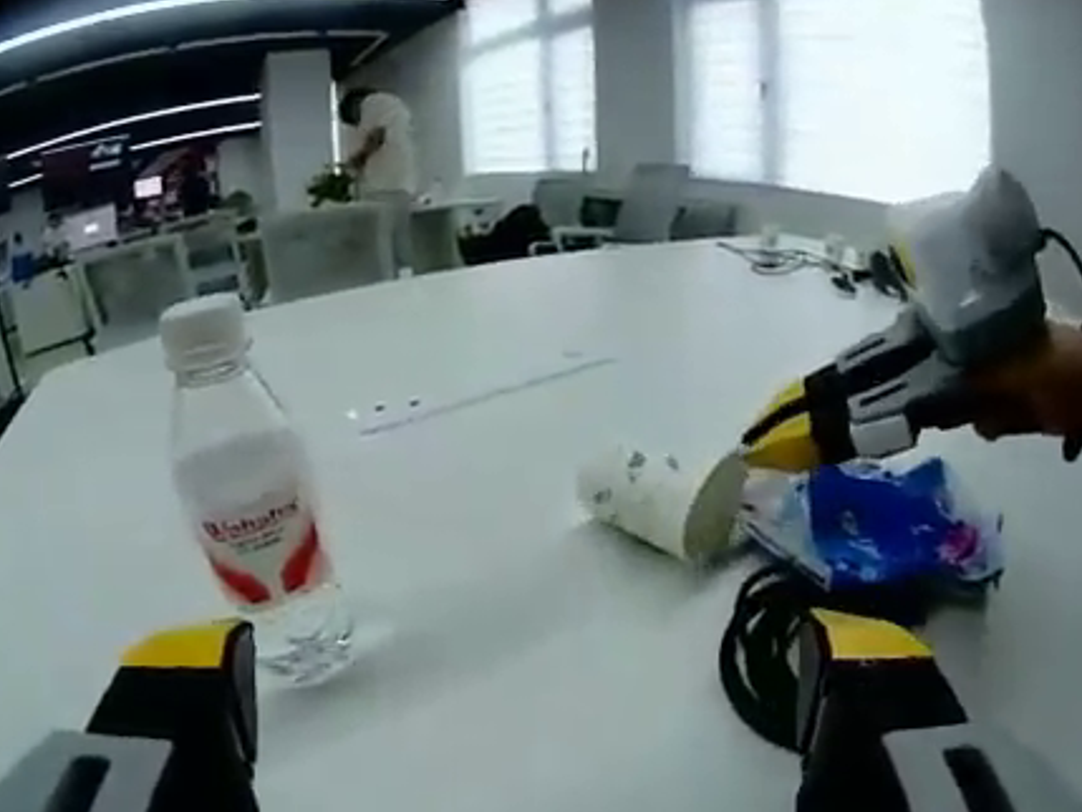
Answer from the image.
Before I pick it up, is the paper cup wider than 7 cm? nope
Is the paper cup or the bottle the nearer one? the bottle
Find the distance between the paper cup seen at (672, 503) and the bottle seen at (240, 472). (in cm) 20.6 cm
